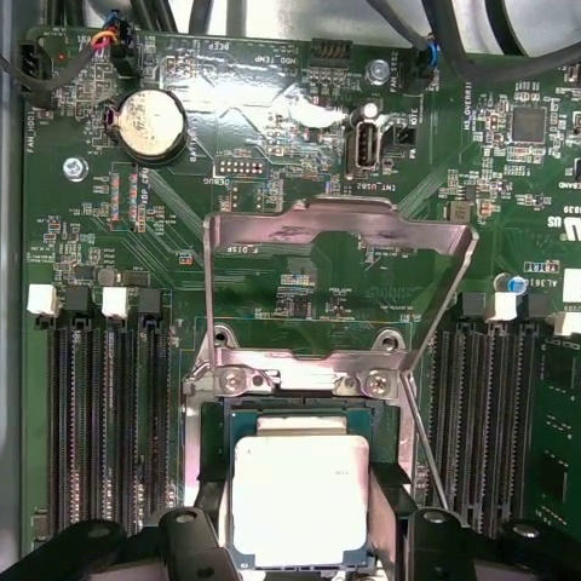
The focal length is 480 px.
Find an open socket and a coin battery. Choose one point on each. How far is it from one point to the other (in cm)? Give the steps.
Open socket: pixel (297, 381), depth: about 15.2 cm
Coin battery: pixel (153, 125), depth: about 14.6 cm
Gap in the image plane: about 9.1 cm
Depth gap = 15.2 - 14.6 = 0.6 cm
Straight-line distance = sqrt(gap in the image plane^2 + depth gap^2) = sqrt(9.1^2 + 0.6^2) = 9.1 cm
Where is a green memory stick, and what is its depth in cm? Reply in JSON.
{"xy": [569, 437], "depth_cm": 14.2}
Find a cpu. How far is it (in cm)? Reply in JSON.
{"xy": [299, 496], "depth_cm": 14.5}
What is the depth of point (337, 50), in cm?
14.9
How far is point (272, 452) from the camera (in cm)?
14.6
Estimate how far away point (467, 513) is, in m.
0.162
